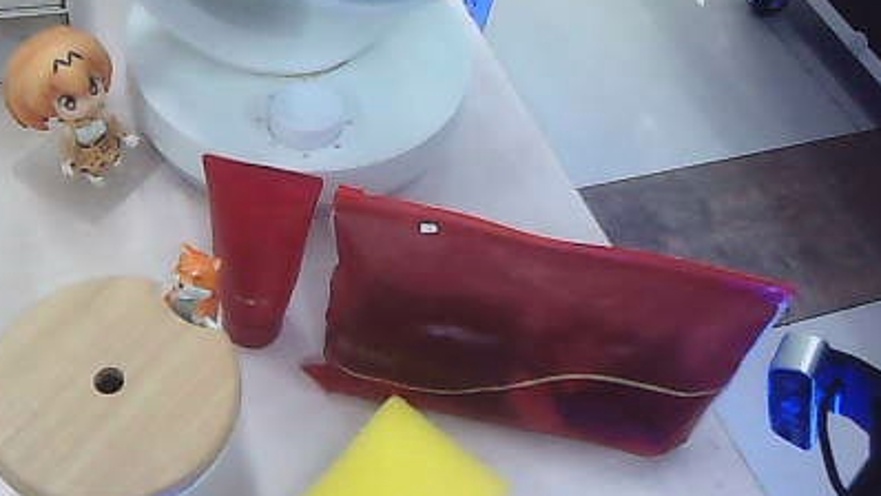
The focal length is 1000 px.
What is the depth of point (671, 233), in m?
1.58
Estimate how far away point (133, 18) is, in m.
0.59
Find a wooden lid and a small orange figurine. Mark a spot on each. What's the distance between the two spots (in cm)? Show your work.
Wooden lid: at (105, 399), depth ≈ 39.9 cm
Small orange figurine: at (60, 67), depth ≈ 50.1 cm
Offset across the image ≈ 14.8 cm
Depth offset = 50.1 - 39.9 = 10.2 cm
Total distance = √(offset across the image² + depth offset²) = √(14.8² + 10.2²) = 18.0 cm
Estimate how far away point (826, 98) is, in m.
1.82
